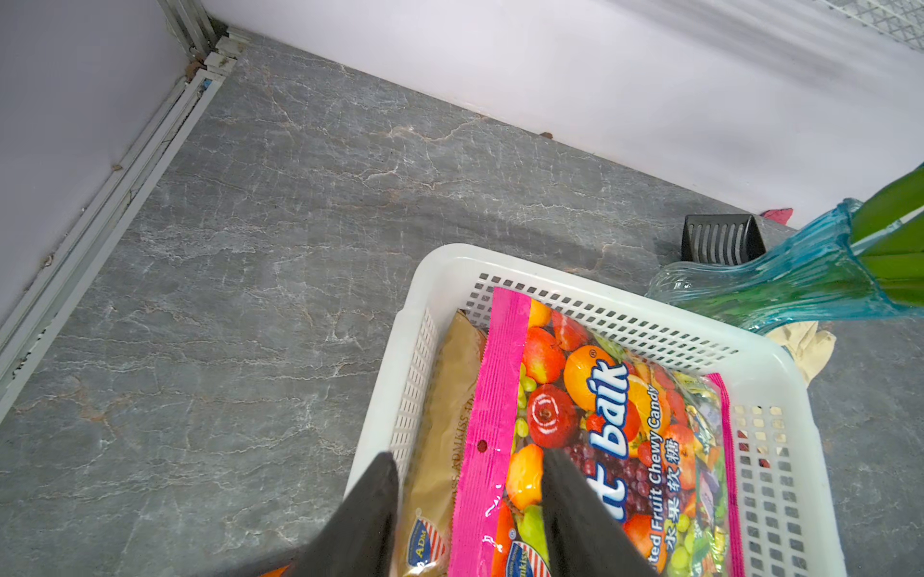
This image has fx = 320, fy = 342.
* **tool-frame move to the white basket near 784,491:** right 0.263 m, down 0.176 m and forward 0.103 m
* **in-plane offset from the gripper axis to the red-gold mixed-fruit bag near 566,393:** right 0.078 m and down 0.097 m
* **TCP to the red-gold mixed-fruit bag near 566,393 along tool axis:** 0.127 m
